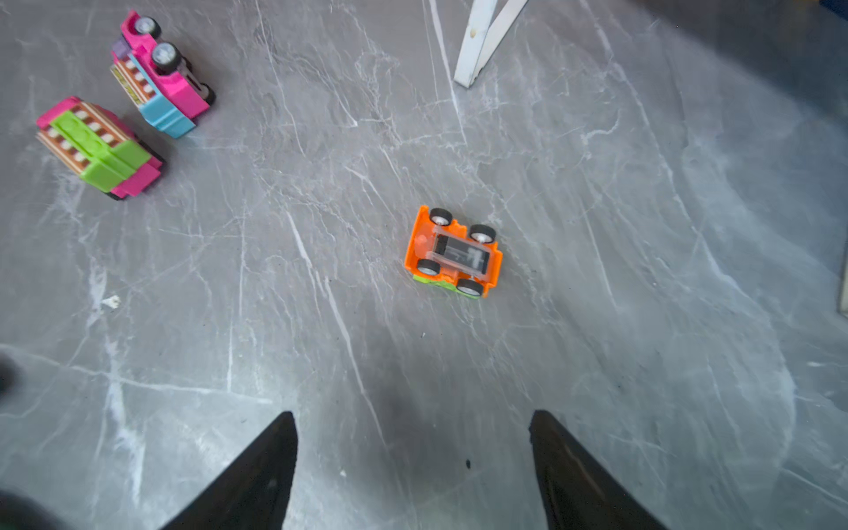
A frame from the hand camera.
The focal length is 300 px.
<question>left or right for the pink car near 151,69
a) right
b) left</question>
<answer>b</answer>
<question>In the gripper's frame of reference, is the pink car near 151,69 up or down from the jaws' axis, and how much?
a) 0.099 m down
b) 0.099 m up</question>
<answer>b</answer>
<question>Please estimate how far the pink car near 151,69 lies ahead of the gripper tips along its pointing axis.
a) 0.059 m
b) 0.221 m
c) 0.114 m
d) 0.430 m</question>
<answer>c</answer>
